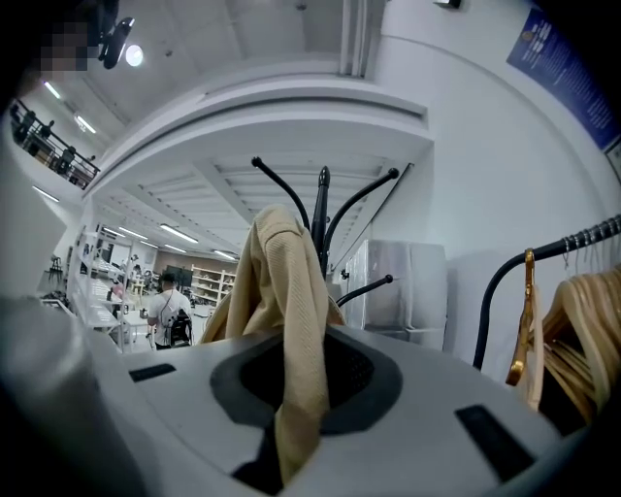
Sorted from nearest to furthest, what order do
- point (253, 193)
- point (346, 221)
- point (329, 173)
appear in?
point (329, 173) < point (253, 193) < point (346, 221)

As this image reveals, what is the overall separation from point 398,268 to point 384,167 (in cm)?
114.5

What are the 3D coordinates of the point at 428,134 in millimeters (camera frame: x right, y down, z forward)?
(746, -728, 635)

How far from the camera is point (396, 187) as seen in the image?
3.907ft

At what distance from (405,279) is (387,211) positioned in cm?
111.2

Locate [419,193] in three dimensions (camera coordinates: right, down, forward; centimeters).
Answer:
(75.0, -38.3, 84.1)

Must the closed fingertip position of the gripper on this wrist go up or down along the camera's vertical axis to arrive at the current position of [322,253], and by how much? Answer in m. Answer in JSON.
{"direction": "up", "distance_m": 0.044}

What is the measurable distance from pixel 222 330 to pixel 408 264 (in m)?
0.601

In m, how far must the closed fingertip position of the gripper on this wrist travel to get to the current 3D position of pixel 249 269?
0.055

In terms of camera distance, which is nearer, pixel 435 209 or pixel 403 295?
pixel 403 295

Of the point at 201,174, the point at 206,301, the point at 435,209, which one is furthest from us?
the point at 206,301

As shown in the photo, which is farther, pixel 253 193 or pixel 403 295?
pixel 253 193

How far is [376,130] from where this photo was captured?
0.687 m

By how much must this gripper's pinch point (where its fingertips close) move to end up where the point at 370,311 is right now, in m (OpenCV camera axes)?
(0.217, 0.167, 0.370)

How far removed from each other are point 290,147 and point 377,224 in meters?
1.253

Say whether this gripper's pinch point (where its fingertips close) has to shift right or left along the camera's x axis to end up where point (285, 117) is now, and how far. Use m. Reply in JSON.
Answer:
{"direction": "left", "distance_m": 0.144}

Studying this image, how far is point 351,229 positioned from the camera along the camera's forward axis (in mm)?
2629

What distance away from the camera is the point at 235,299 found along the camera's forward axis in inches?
4.18

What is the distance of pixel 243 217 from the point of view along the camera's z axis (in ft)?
7.144

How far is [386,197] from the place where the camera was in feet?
4.409

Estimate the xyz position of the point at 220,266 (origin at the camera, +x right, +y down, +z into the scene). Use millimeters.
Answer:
(-3508, 677, 5167)

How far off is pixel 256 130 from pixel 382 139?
0.804m

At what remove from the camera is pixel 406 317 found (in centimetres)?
45.0

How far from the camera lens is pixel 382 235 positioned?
1.469 meters

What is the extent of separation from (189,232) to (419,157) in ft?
15.693

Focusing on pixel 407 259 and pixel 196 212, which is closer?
pixel 407 259

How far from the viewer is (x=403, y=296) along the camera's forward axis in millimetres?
472
